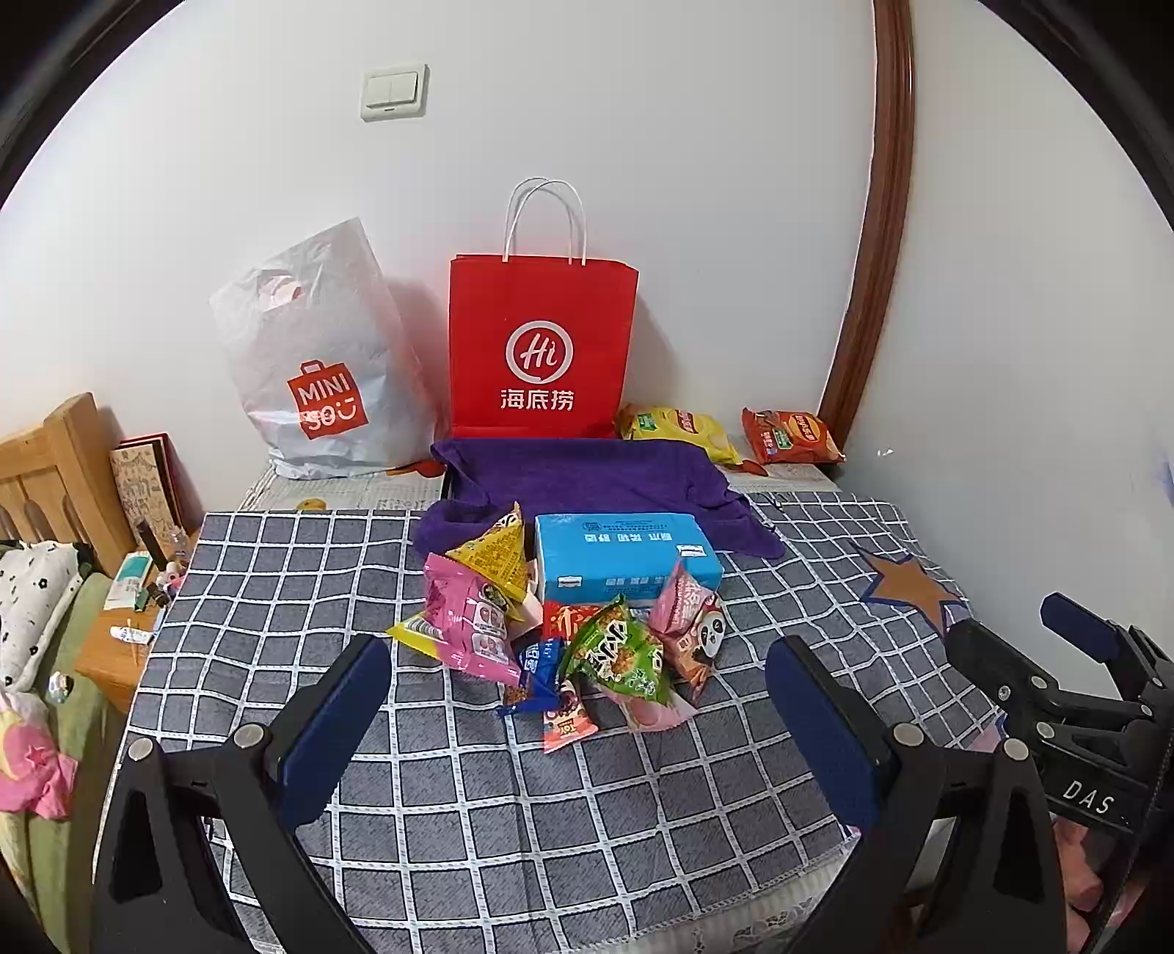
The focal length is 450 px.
Could you work out how the yellow chip bag @ (703, 432) must move to reach the purple towel @ (569, 475), in terms of the camera's left/right, up/down and forward/back? Report lengths in cm.

Left by 20.8 cm, then down by 7.6 cm, then back by 9.7 cm.

The blue tissue box @ (593, 558) won't move. To reach it, does the grey checked cloth @ (454, 836) go up or down in the image?

Up.

On the image's horizontal axis, does the orange chip bag @ (780, 435) fall left or right of the grey checked cloth @ (454, 836)?

Right.

From what you can see on screen, is the grey checked cloth @ (454, 836) up or down from the orange chip bag @ (780, 435)?

Down.

To get the orange chip bag @ (780, 435) over to the grey checked cloth @ (454, 836), would it have to move closer to the camera or farther from the camera?

Closer.

